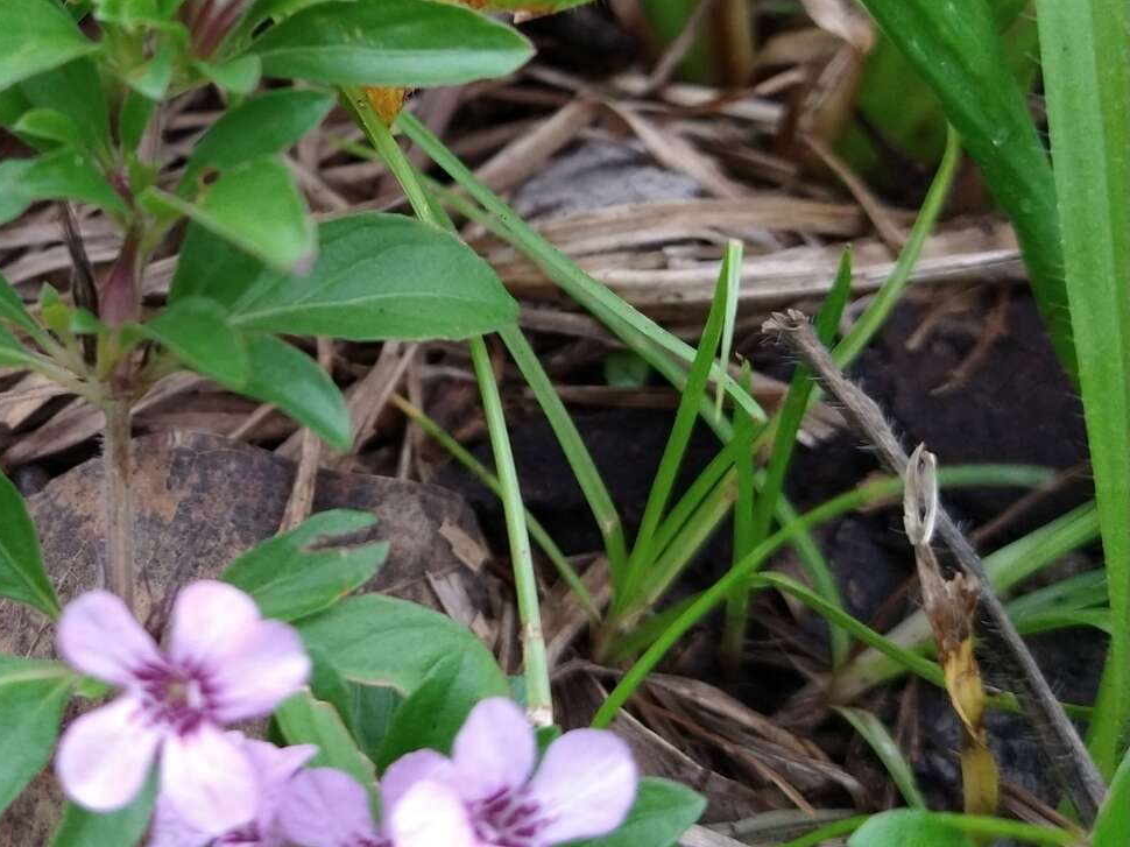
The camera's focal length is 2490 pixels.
Depth to the green stem at (x=492, y=422), please. (in cm)

24.2 cm

Depth to the brown stick at (x=968, y=562), please. (in cm)

22.8 cm

Depth to pixel (x=567, y=76), please. (in cm)

30.7 cm

Depth to pixel (x=312, y=43), please. (in cm)

20.3 cm

Depth to pixel (x=334, y=310), please. (in cm)

20.8 cm

Depth to pixel (x=176, y=474), please. (in cm)

25.0 cm

